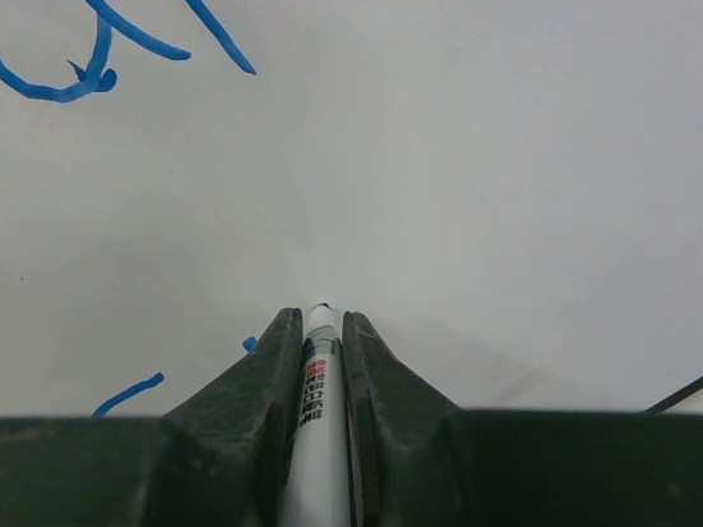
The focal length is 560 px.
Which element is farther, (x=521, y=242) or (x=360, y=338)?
(x=521, y=242)

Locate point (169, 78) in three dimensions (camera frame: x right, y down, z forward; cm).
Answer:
(-4.8, -4.9, 14.5)

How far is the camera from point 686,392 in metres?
0.258

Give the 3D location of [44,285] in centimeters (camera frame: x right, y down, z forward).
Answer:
(-9.0, 0.7, 15.9)

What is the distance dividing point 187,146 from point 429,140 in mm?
73

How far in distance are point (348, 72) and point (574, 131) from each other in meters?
0.080

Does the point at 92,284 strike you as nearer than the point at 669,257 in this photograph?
Yes

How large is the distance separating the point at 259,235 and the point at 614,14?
12.8cm

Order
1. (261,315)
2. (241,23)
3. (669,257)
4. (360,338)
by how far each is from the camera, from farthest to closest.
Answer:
(669,257)
(261,315)
(241,23)
(360,338)

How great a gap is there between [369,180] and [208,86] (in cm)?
5.5

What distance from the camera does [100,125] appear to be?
14.5 cm

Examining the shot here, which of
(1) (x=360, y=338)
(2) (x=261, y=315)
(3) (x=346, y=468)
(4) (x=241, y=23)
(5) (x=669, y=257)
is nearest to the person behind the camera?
(3) (x=346, y=468)

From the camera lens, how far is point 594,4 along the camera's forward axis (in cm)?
16.7

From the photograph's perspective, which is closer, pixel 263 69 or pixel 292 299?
pixel 263 69

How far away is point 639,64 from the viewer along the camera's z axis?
18.0cm

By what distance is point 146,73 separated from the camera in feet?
0.468

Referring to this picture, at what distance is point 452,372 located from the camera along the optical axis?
214mm

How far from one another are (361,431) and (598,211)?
16.0 centimetres

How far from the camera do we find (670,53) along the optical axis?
0.181 meters

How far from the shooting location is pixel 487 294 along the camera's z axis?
8.02 inches

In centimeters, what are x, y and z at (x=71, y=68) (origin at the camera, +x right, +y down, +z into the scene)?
(-7.1, -5.0, 13.7)

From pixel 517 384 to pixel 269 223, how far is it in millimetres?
124

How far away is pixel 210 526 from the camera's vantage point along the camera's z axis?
4.8 centimetres
